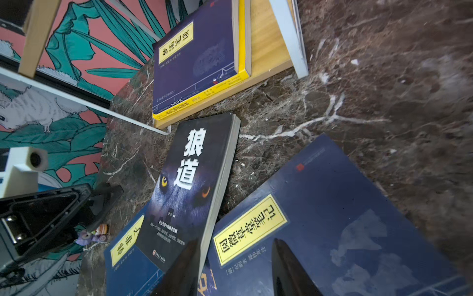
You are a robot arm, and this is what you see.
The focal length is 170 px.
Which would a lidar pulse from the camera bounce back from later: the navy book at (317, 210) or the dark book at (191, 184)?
The dark book.
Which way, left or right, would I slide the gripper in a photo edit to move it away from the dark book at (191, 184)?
Right.
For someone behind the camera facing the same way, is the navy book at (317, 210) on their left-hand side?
No.
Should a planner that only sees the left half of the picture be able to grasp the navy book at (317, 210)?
No.
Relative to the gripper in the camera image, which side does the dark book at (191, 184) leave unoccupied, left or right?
Right.
